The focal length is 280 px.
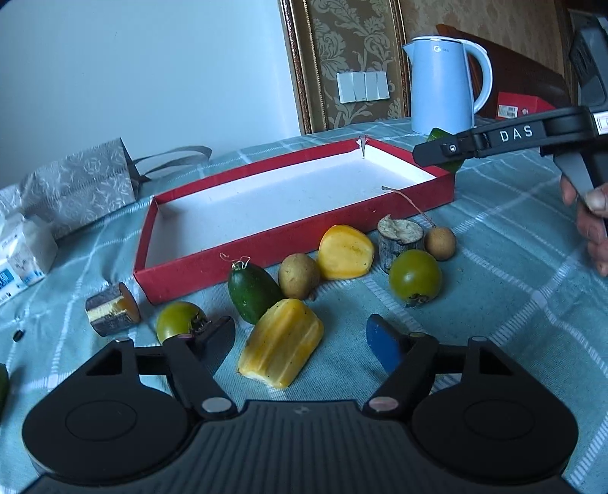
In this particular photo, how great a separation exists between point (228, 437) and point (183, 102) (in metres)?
0.78

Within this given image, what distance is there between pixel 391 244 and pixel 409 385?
13.3 cm

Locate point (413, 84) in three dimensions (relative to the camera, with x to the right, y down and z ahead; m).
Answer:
(0.253, -0.381, 0.525)

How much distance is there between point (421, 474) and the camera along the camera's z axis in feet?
0.12

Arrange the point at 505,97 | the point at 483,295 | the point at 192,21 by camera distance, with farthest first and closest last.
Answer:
the point at 505,97 > the point at 192,21 > the point at 483,295

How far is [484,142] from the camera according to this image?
0.14 metres

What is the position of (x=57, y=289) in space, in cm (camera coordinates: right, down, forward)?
(-29.1, 4.4, 24.6)

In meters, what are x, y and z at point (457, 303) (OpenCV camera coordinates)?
(0.104, 0.033, 0.167)

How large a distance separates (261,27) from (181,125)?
35.7cm

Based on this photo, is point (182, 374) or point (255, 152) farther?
point (255, 152)

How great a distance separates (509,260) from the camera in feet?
0.62

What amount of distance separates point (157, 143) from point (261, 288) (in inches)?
26.37

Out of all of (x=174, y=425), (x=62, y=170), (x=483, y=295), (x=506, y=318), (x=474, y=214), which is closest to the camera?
(x=174, y=425)

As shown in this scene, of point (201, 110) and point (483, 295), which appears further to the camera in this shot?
point (201, 110)

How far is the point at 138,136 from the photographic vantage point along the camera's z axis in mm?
616

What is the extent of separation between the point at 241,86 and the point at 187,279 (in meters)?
0.66

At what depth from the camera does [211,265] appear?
0.21 m

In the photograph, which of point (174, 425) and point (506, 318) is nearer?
point (174, 425)

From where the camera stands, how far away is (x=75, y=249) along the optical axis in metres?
0.33

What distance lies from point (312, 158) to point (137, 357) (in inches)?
14.35

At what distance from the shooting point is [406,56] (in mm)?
694

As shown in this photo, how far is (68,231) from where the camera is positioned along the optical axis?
1.165ft

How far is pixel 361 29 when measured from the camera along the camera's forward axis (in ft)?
2.02
